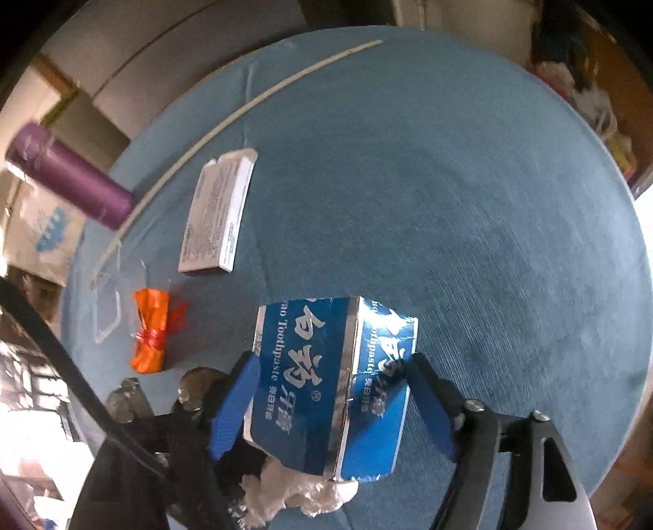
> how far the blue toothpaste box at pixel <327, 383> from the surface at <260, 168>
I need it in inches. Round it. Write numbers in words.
seven inches
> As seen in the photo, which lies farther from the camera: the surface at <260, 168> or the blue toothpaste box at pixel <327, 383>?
the surface at <260, 168>
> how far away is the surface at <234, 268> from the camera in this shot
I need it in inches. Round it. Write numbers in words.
seven inches
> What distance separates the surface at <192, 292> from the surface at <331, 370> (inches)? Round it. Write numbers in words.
six inches
